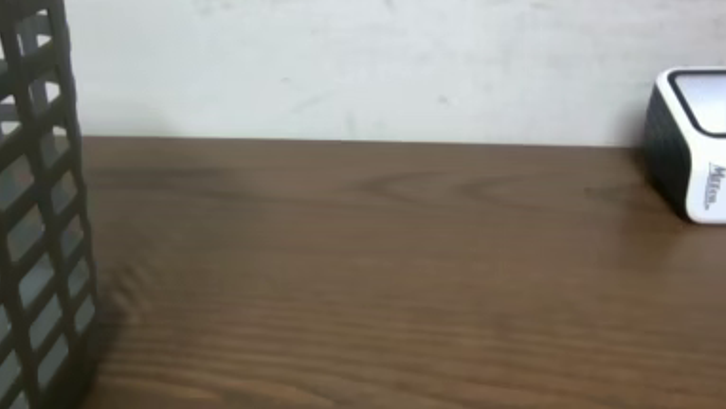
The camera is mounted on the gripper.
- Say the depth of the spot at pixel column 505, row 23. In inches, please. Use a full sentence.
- The depth of the spot at pixel column 505, row 23 is 22.4 in.
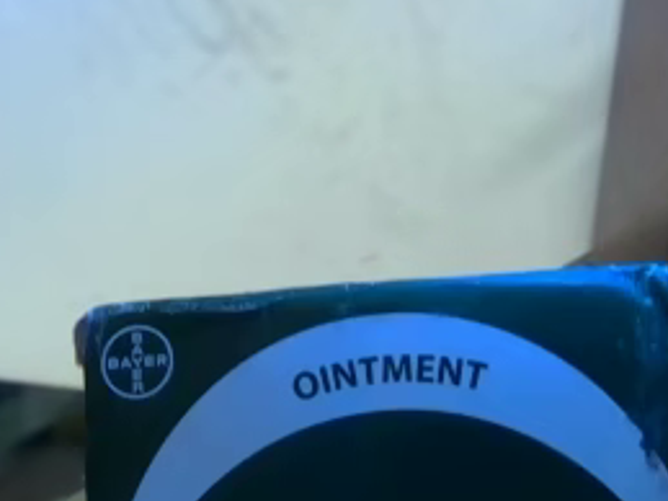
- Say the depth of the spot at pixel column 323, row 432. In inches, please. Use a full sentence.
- The depth of the spot at pixel column 323, row 432 is 3.1 in.
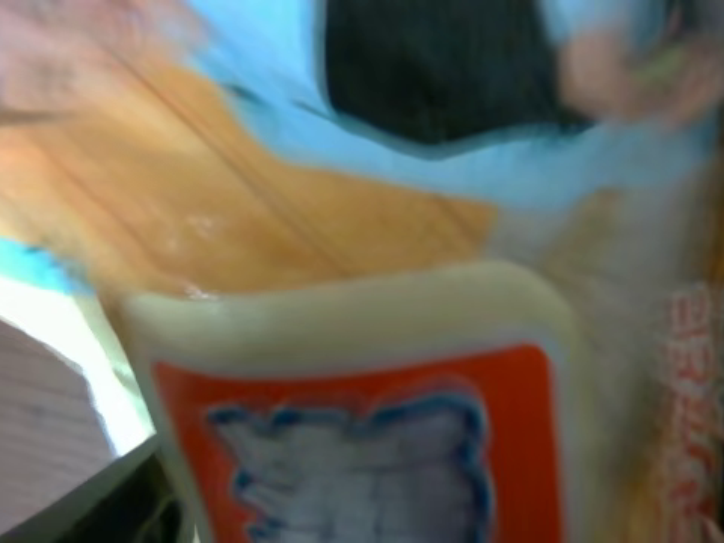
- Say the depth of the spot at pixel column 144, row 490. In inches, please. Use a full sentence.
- The depth of the spot at pixel column 144, row 490 is 2.8 in.
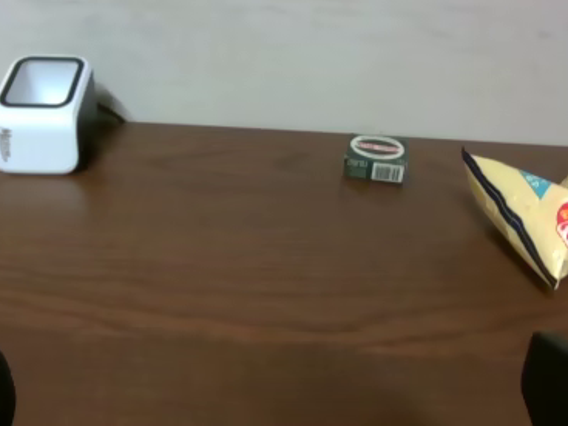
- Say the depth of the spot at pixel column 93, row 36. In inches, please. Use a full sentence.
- The depth of the spot at pixel column 93, row 36 is 22.1 in.
